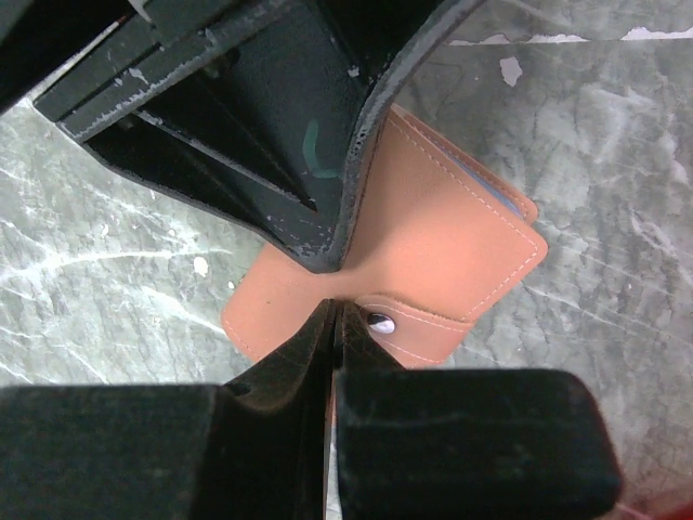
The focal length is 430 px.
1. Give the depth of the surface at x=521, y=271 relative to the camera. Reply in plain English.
The surface at x=521, y=271 sits 5.3 inches from the camera.
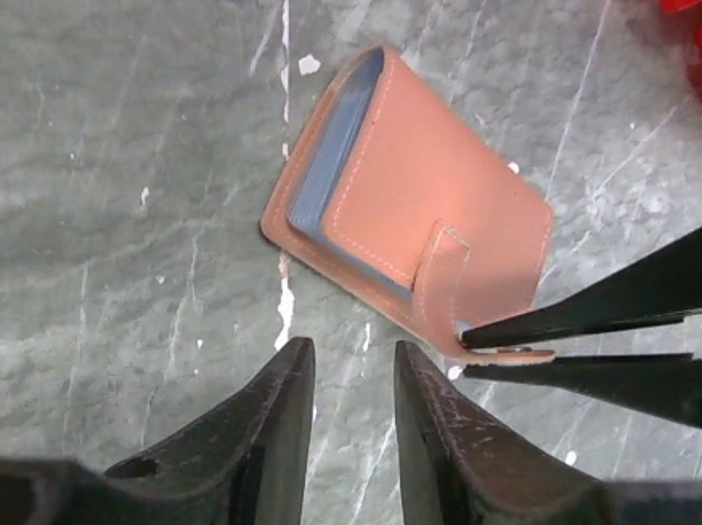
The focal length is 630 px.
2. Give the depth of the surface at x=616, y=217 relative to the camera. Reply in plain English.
The surface at x=616, y=217 sits 13.1 inches from the camera.
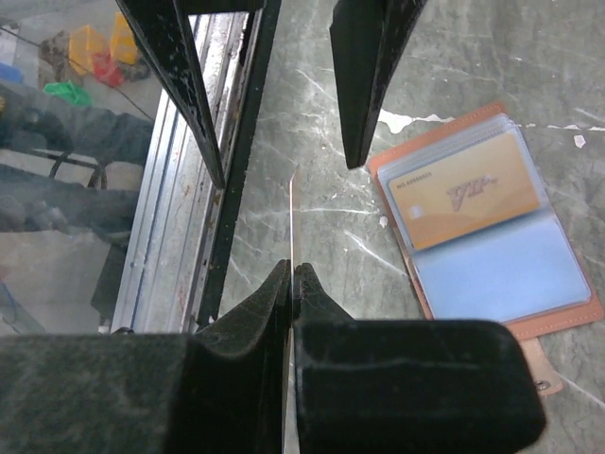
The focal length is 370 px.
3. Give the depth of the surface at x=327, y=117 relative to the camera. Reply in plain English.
The surface at x=327, y=117 sits 12.6 inches from the camera.
